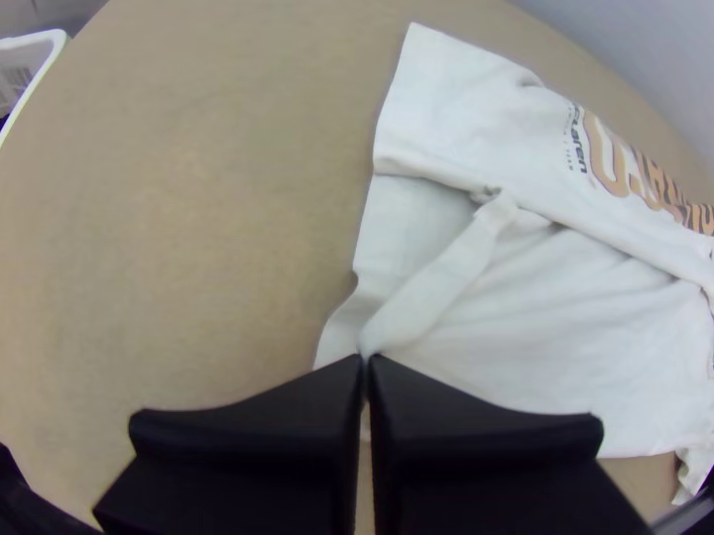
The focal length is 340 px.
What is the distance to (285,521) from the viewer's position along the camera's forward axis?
34mm

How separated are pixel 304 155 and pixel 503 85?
0.513 feet

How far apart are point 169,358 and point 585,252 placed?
0.260 meters

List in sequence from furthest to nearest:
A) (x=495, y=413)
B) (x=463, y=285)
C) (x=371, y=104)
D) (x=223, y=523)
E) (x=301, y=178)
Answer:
(x=371, y=104)
(x=301, y=178)
(x=463, y=285)
(x=495, y=413)
(x=223, y=523)

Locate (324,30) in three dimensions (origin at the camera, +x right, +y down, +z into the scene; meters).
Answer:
(-0.026, -0.189, 0.224)

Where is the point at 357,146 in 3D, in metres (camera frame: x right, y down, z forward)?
(0.000, -0.075, 0.203)

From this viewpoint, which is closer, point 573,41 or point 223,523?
point 223,523

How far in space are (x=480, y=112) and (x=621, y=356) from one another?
199 millimetres

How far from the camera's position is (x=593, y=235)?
19.4 centimetres

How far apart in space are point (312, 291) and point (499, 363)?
0.108 metres

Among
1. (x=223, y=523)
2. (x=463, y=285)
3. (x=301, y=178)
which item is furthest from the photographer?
(x=301, y=178)

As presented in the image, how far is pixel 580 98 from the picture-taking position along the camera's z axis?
0.285m

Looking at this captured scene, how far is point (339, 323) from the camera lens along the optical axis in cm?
17.2

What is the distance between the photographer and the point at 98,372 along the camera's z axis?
14.0cm

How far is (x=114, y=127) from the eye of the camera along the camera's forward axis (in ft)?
0.561

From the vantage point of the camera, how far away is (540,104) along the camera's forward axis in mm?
216

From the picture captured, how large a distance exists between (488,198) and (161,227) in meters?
0.184

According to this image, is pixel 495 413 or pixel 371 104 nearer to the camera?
pixel 495 413

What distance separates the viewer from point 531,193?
0.189 metres

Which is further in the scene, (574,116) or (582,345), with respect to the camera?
(574,116)

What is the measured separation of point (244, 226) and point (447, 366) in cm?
12.8

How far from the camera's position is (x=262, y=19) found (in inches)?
8.47

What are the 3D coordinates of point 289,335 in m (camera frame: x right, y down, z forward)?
(-0.034, 0.034, 0.169)
